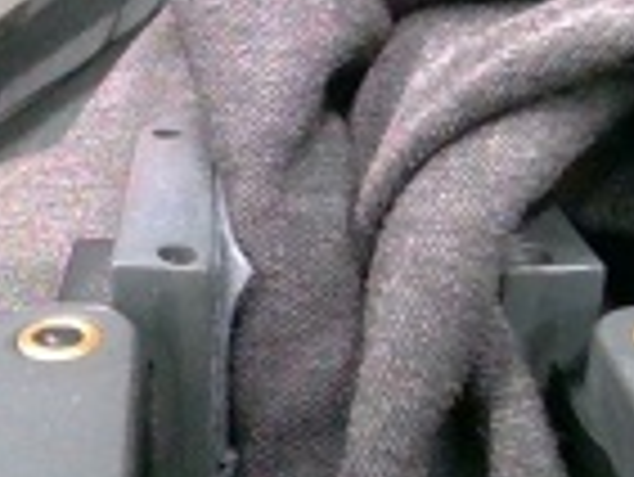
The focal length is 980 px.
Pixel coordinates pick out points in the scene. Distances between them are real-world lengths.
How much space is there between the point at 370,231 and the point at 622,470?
30mm

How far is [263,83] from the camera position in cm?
9.6

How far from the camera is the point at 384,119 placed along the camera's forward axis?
0.320ft

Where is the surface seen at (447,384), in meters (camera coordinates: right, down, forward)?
(0.010, 0.012, 0.082)

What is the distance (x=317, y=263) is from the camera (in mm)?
95

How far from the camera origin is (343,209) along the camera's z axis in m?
0.097

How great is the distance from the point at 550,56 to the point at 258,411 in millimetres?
42

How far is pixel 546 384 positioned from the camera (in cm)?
9.1

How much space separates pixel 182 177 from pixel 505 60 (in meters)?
0.033

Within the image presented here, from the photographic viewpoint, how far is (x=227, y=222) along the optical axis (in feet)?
0.313

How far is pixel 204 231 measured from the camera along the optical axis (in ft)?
0.286

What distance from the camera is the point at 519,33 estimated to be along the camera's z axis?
88 mm

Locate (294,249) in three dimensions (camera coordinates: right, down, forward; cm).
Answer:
(-0.2, 0.1, 9.5)

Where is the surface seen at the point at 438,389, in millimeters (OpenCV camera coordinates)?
(10, 12, 82)

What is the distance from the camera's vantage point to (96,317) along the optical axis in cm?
7.7
